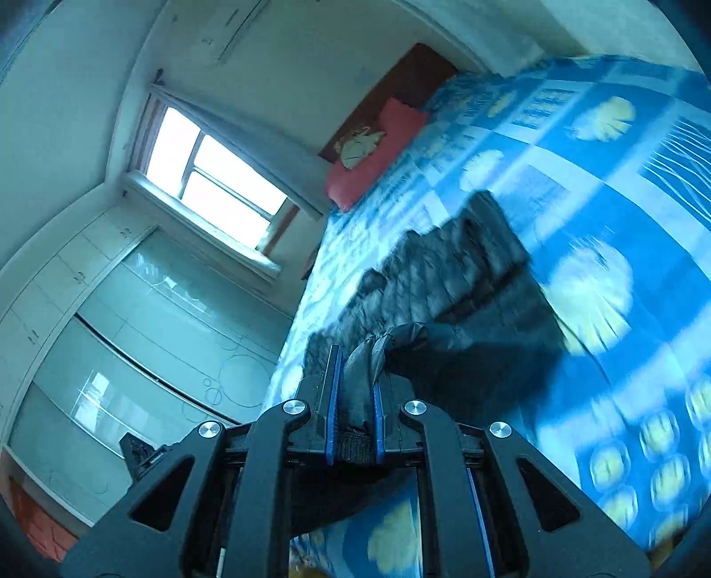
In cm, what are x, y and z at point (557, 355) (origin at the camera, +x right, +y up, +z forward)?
(20.6, -6.8, 21.9)

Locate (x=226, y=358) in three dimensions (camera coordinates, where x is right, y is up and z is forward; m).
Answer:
(-1.201, -0.642, 2.268)

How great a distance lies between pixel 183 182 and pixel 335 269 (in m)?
2.24

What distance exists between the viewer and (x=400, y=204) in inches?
36.03

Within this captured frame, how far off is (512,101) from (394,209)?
0.57 meters

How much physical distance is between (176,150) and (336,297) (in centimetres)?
247.4

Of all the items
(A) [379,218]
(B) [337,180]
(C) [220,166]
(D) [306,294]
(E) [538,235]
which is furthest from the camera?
(C) [220,166]

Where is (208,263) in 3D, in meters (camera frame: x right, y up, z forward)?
(-1.614, 0.280, 2.670)

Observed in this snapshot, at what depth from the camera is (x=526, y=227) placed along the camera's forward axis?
361 millimetres

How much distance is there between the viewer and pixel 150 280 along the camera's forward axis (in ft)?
7.05

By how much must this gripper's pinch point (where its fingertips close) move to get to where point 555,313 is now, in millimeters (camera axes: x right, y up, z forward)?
(234, 8, 131)

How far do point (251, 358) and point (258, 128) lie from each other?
204.7 cm

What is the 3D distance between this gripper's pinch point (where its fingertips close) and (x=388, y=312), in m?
0.38

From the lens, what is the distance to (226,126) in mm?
1715

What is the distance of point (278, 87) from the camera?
1.58 meters

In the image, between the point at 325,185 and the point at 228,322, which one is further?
the point at 228,322

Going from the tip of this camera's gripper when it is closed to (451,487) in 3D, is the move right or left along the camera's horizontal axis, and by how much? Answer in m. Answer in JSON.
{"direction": "right", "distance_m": 0.019}

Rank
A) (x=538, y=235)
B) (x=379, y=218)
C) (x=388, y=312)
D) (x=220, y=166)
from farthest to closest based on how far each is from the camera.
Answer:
1. (x=220, y=166)
2. (x=379, y=218)
3. (x=388, y=312)
4. (x=538, y=235)

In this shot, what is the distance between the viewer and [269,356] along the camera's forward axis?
2573mm

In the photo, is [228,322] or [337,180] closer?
[337,180]

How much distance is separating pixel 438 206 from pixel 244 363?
229.9 centimetres

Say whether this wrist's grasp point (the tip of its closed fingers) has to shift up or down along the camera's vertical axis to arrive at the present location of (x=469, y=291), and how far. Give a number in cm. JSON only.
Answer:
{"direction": "up", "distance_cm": 3.3}

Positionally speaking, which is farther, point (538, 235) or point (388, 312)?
point (388, 312)

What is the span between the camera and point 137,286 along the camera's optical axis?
2006 millimetres

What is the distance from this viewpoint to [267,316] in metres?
2.85

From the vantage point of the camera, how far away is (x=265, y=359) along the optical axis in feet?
8.29

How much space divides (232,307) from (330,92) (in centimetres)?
221.7
